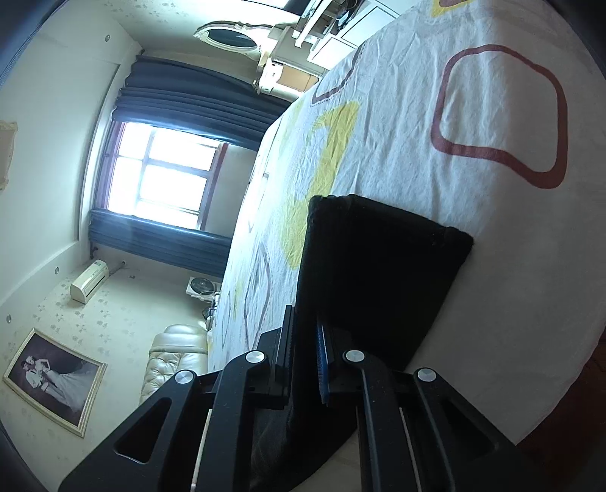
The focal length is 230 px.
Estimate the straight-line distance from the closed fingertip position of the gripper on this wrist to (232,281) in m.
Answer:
0.94

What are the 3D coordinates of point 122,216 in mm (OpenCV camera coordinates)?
(-2648, -516, 2547)

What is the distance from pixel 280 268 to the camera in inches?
14.12

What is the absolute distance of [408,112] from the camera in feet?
0.49

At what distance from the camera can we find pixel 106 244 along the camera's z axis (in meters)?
2.58

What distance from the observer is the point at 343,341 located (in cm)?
8.6

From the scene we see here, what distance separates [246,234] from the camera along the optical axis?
91.1cm

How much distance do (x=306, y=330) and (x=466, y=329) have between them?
77mm

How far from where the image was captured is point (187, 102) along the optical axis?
7.617ft

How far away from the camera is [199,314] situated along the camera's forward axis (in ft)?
8.80

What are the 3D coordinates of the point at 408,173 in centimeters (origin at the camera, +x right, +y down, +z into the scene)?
(7.1, -5.5, 14.4)

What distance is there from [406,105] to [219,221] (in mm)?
3344

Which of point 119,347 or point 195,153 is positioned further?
point 195,153

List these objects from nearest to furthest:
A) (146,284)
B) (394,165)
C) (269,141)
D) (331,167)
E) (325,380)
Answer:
(325,380), (394,165), (331,167), (269,141), (146,284)

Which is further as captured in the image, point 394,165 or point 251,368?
point 394,165

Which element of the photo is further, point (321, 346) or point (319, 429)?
point (319, 429)

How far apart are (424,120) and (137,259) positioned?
3866 millimetres

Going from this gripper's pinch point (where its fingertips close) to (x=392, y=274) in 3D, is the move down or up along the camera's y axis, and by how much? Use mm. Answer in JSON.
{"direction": "up", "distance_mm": 26}

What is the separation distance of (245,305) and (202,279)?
2.75 metres

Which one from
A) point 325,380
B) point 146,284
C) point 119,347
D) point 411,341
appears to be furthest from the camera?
point 146,284

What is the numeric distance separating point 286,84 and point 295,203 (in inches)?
100.17

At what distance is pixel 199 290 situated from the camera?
2828 millimetres

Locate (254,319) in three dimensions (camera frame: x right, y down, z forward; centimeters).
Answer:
(-10.4, 13.7, 45.1)

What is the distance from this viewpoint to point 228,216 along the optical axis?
321.8 cm

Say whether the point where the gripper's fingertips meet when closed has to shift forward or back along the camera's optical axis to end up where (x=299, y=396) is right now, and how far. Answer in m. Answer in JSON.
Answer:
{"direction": "back", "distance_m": 0.024}

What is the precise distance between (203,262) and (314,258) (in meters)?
3.40

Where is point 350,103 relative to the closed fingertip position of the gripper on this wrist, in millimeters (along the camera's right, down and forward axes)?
(59, -238, 134)
